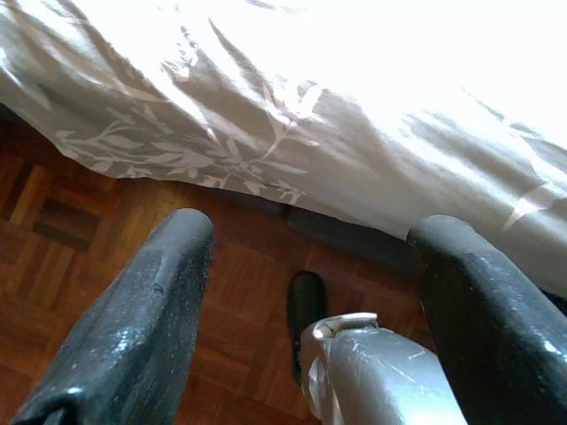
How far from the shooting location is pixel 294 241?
2.293 ft

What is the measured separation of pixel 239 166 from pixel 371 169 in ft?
0.430

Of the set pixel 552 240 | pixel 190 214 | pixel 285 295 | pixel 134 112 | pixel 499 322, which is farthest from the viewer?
pixel 285 295

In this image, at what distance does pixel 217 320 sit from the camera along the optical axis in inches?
27.17

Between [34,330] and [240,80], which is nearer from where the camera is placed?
[240,80]

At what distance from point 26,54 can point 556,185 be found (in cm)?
43.2

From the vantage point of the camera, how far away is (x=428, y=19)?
0.857ft

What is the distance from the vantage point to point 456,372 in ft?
0.252

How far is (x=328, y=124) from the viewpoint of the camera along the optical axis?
0.267 metres

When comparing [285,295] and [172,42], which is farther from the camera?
[285,295]

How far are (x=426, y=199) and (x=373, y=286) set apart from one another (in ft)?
1.451

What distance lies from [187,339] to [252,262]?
0.628 meters

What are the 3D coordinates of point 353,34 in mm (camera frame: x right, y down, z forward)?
(51, -130, 263)

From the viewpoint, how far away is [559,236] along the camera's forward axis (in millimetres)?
256

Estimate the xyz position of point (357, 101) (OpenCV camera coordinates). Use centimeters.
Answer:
(5.3, -8.0, 25.9)

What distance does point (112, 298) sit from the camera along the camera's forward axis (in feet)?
0.202

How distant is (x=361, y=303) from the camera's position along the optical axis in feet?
2.232

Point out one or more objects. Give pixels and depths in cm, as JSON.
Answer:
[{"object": "brown parquet floor", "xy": [98, 221], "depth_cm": 71.8}]
